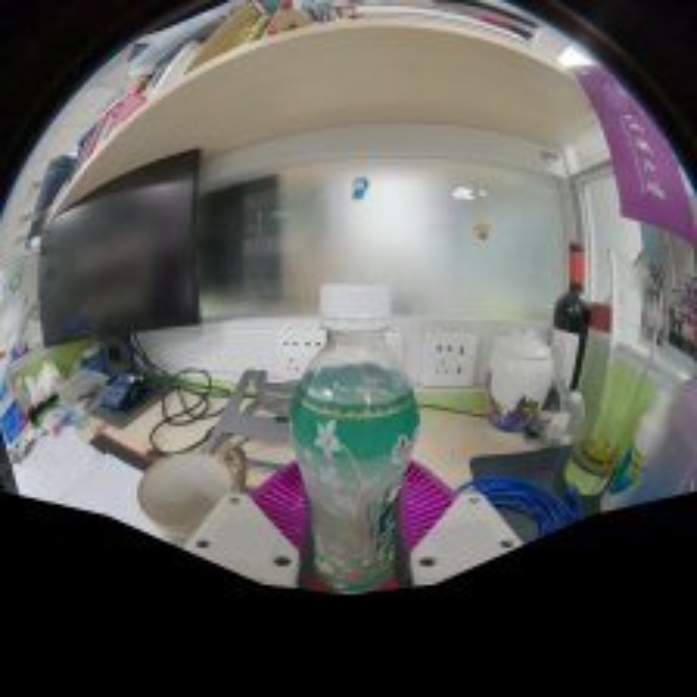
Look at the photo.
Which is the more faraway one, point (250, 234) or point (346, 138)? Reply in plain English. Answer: Point (250, 234).
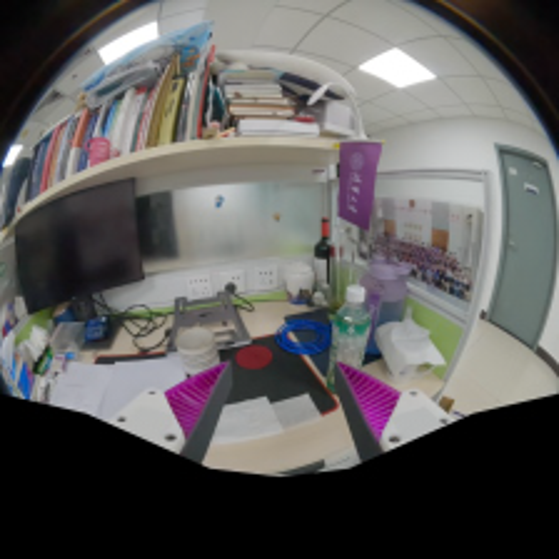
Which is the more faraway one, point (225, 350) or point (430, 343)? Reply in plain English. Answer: Point (225, 350).
